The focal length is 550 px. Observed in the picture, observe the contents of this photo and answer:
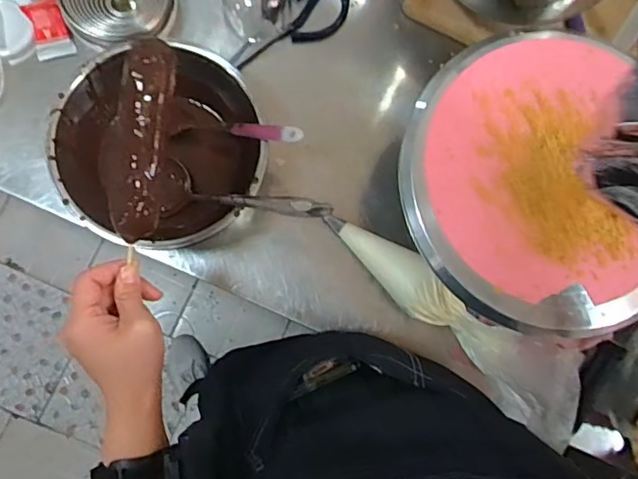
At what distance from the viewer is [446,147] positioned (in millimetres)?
505

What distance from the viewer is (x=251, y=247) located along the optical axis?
2.003 ft

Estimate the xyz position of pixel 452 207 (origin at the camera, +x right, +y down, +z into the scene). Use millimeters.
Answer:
(121, -29, 502)

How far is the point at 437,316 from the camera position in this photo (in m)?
0.579

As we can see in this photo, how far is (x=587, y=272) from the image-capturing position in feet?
1.647

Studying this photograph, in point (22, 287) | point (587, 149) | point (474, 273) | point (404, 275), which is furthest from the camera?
point (22, 287)

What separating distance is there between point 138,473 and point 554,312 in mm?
377

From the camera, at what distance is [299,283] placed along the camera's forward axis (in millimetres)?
611

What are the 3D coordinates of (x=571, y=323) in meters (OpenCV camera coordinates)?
(0.231, 0.077, 0.505)

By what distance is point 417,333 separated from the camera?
0.611m

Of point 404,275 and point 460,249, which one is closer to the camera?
point 460,249

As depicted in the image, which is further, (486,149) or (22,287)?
(22,287)

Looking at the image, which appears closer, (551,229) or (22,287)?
(551,229)

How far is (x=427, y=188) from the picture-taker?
19.81 inches

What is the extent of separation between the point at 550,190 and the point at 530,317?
0.385 feet

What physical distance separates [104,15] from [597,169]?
0.513 metres

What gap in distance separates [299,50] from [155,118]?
309 mm

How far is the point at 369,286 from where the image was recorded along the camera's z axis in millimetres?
614

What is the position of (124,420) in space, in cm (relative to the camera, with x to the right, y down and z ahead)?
(-14.7, 13.6, 41.5)

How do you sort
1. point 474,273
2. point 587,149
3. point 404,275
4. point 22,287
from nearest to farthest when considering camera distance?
point 587,149 < point 474,273 < point 404,275 < point 22,287

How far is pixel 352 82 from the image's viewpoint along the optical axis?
0.723 m

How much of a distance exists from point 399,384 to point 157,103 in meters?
0.304

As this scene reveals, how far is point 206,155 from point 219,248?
0.354 ft
